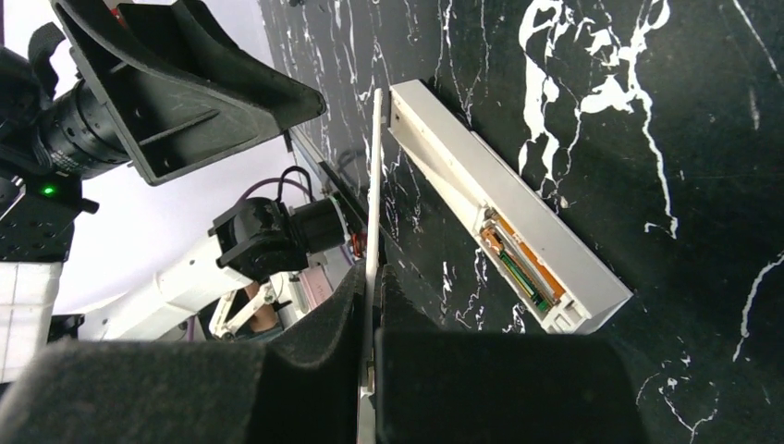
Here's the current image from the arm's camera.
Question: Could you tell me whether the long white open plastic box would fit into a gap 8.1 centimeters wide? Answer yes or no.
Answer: yes

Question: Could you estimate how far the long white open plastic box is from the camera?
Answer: 16.6 centimeters

